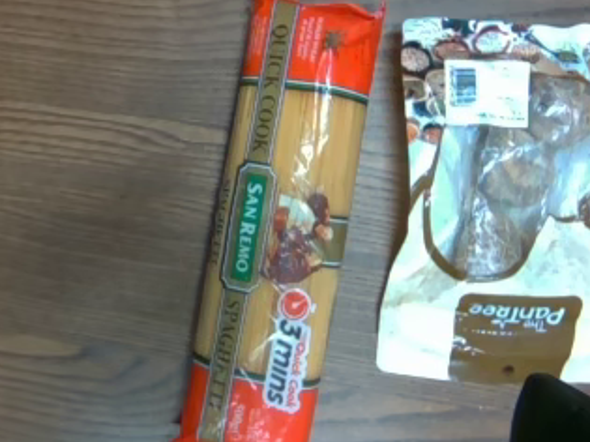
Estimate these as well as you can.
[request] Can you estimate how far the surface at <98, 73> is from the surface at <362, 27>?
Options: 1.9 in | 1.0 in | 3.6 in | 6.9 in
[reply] 6.9 in
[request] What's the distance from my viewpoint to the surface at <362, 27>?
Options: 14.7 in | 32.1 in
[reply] 14.7 in
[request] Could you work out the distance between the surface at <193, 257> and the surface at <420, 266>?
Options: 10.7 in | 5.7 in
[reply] 5.7 in
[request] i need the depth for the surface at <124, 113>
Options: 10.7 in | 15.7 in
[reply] 15.7 in
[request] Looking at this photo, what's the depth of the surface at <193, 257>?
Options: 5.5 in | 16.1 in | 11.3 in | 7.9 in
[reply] 16.1 in
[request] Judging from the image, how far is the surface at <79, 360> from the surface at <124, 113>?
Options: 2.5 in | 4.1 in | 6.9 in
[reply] 6.9 in
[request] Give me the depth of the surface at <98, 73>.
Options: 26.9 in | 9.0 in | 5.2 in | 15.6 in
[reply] 15.6 in
